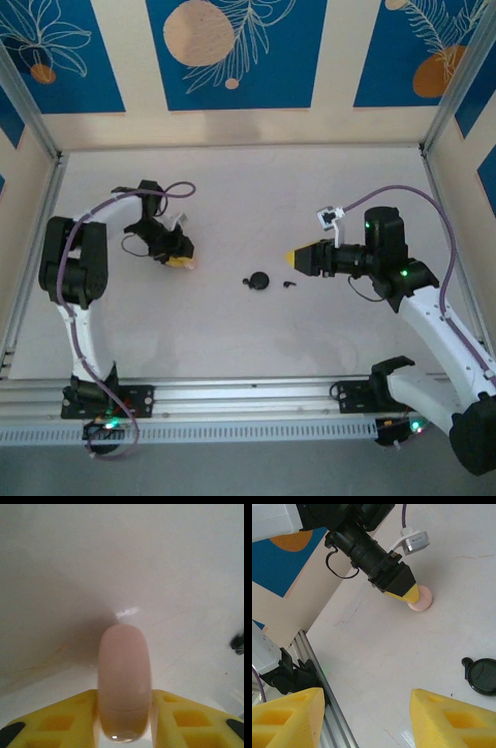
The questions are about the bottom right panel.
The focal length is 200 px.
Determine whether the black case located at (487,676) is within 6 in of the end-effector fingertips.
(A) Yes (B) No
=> B
